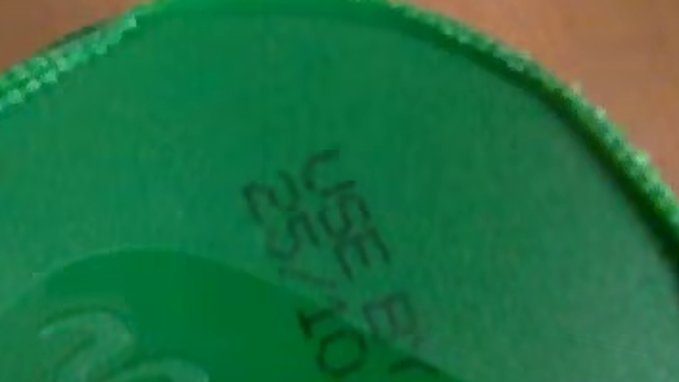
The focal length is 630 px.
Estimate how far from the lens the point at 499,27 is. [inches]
20.1 inches
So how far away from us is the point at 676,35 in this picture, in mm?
556 millimeters
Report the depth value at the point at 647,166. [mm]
521 millimeters
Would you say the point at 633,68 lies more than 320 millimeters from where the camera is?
yes
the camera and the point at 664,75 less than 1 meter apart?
yes
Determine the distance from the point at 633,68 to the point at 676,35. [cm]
5.6 centimeters
